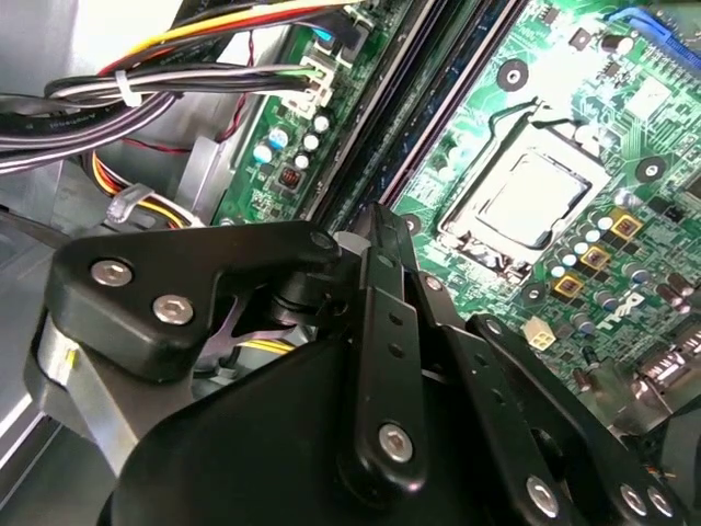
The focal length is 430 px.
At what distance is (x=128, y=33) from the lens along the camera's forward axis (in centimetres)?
18.2

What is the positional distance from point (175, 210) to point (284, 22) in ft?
0.33

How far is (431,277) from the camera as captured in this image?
0.13 m

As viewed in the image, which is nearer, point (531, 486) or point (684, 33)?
point (531, 486)

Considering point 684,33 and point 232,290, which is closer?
point 232,290

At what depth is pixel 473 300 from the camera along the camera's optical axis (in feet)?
0.73

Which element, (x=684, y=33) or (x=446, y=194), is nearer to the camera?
(x=684, y=33)

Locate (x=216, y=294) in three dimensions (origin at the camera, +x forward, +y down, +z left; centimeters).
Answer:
(8.8, 0.7, 2.7)

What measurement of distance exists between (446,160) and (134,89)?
122 mm

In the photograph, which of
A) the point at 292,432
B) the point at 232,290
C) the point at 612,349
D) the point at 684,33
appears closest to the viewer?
the point at 292,432

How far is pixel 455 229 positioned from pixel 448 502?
0.15 meters

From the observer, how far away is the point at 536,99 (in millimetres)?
172

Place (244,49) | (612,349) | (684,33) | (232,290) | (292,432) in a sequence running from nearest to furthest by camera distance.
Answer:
(292,432), (232,290), (684,33), (244,49), (612,349)

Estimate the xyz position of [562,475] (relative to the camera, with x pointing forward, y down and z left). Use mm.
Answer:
(89, 45, -44)

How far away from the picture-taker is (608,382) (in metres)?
0.23

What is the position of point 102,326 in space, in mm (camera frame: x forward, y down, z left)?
(67, 10, 39)

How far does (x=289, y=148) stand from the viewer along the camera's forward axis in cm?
18.4

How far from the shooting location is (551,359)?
0.24 metres

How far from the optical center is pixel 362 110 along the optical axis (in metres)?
0.17

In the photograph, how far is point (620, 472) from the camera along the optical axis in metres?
0.08

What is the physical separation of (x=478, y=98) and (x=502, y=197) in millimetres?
44

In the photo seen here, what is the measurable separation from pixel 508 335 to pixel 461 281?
10.0 centimetres

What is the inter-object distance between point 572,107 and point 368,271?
4.87 inches
